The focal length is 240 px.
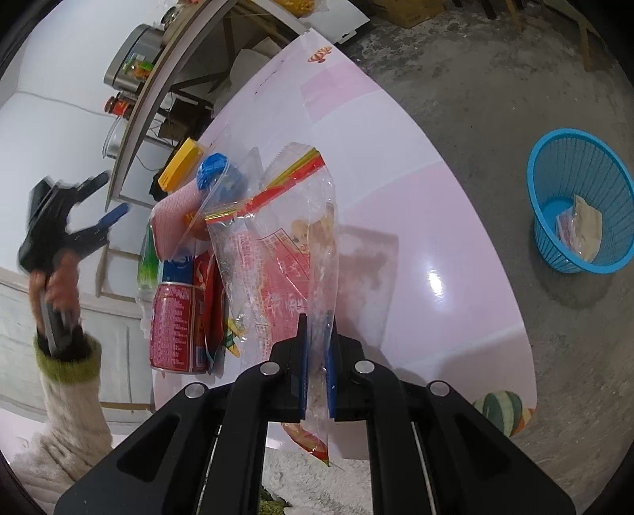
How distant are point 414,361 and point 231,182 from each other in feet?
0.765

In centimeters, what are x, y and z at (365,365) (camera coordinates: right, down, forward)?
(1.7, 3.6, 7.7)

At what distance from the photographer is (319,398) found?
0.321 ft

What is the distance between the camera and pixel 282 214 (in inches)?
5.57

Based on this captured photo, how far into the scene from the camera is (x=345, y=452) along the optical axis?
0.110 metres

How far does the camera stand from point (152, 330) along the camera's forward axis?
0.201 meters

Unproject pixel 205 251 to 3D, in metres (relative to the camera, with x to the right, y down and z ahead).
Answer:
(-0.134, -0.010, 0.278)

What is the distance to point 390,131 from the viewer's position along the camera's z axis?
0.145 meters

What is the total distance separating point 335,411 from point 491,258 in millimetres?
92

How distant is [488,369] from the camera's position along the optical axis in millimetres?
79

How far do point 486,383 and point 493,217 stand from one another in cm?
53.2

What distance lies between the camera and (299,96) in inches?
9.48

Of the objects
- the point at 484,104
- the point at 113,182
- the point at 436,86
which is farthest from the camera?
the point at 113,182

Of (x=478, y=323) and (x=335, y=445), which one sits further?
(x=335, y=445)

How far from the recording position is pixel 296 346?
0.299ft

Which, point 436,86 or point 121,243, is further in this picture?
point 121,243

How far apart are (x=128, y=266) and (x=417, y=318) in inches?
70.03

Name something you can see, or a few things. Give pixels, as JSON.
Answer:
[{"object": "plastic bag", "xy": [293, 253]}]
